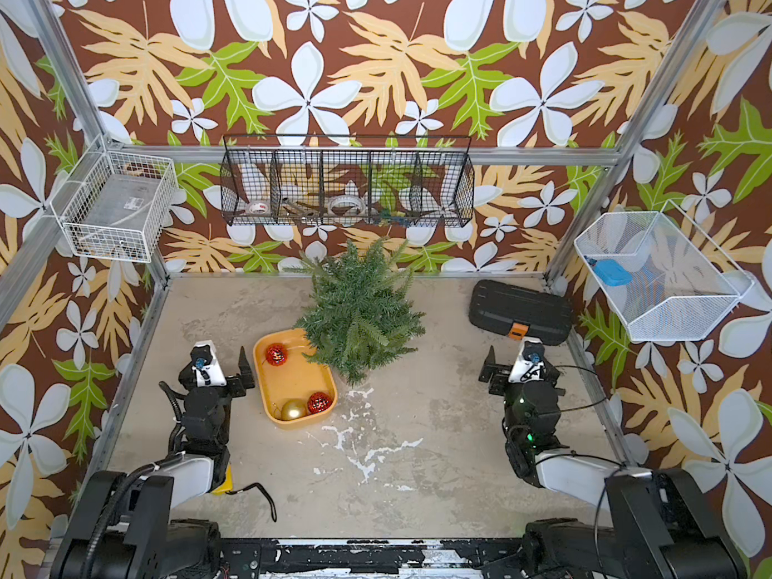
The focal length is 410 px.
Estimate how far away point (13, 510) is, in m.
0.684
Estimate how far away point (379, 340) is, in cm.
72.6
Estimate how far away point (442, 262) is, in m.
1.248
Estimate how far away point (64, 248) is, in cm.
80.3
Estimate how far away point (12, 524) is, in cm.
68.5
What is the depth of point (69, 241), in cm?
78.1
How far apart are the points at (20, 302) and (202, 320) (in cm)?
48.8
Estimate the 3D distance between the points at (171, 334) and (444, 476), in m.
0.765
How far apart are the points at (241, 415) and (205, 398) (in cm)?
29.7
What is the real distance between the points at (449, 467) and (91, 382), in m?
0.814
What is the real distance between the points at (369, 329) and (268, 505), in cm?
41.9
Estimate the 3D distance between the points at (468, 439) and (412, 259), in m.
0.555
